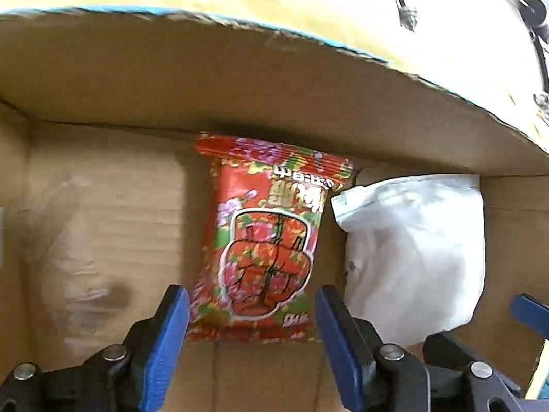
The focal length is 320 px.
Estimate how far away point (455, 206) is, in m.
0.157
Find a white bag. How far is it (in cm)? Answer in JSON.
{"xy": [415, 250], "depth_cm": 14.5}
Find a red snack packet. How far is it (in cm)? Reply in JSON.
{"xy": [272, 190], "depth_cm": 15.2}
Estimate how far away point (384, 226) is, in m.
0.150
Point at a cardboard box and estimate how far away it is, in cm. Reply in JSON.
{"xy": [88, 108], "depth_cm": 13.2}
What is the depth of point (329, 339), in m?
0.096
